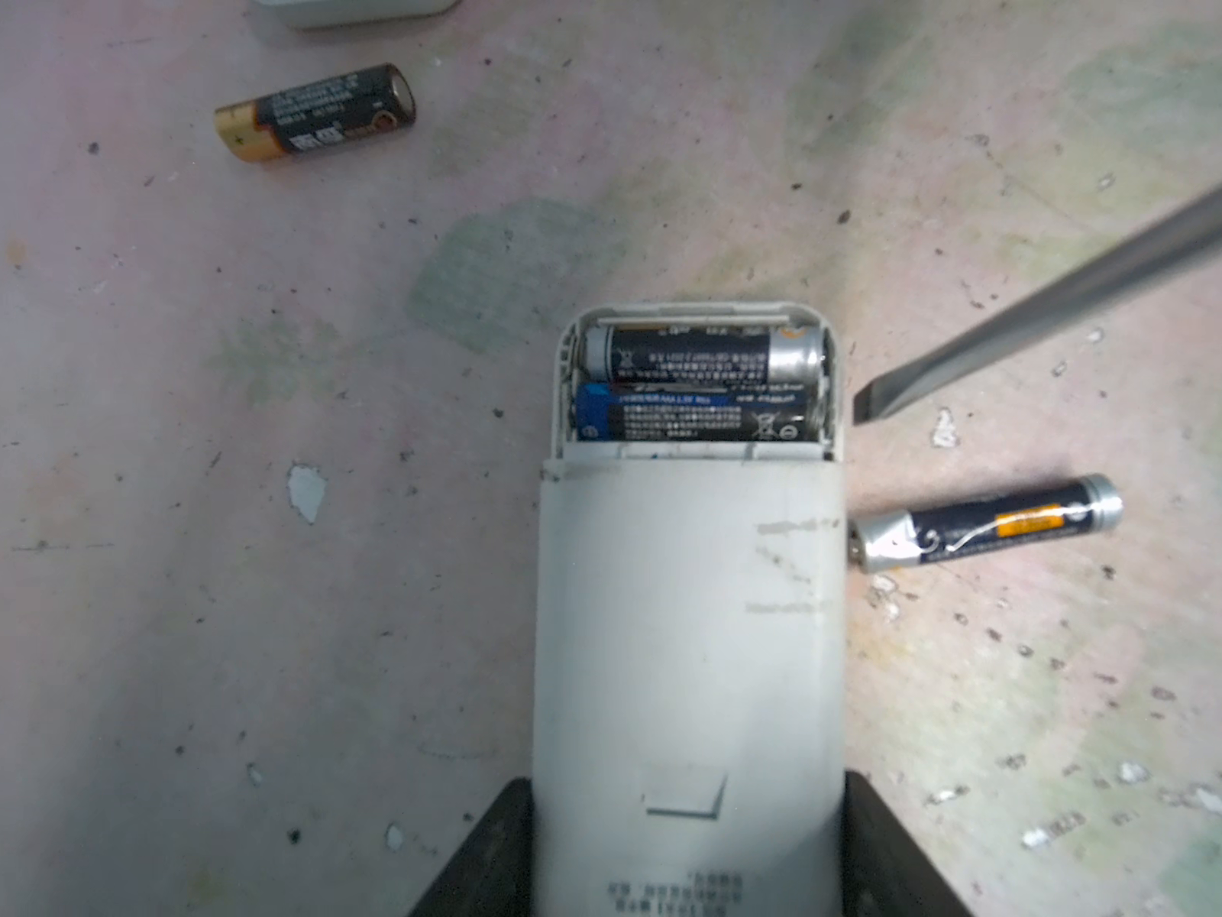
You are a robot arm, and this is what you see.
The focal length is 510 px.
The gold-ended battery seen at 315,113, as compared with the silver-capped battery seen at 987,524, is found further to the left in the image.
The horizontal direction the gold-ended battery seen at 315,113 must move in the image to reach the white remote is right.
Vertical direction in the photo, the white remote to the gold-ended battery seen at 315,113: up.
